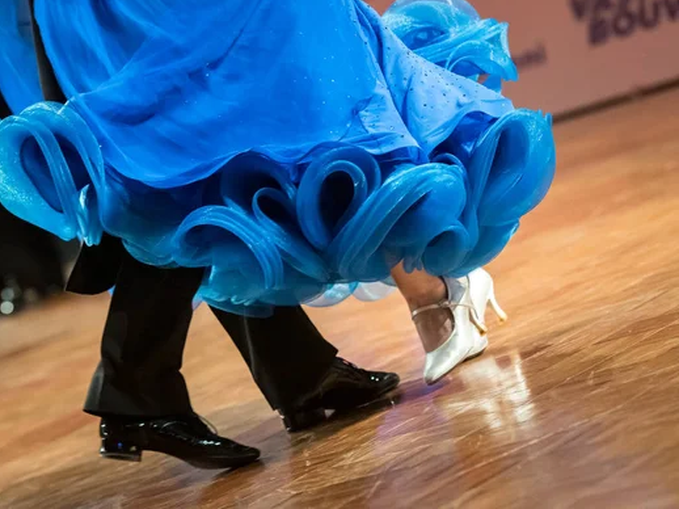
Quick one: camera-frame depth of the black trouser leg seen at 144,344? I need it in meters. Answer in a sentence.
The camera sees the black trouser leg seen at 144,344 at a depth of 2.555 meters.

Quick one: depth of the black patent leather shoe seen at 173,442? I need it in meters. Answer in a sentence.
The camera sees the black patent leather shoe seen at 173,442 at a depth of 2.555 meters.

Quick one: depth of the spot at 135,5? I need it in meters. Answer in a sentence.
The camera sees the spot at 135,5 at a depth of 2.489 meters.

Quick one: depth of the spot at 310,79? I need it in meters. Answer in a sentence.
The camera sees the spot at 310,79 at a depth of 2.446 meters.

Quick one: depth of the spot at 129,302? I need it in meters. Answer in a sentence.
The camera sees the spot at 129,302 at a depth of 2.530 meters.

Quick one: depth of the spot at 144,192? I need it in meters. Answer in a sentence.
The camera sees the spot at 144,192 at a depth of 2.408 meters.

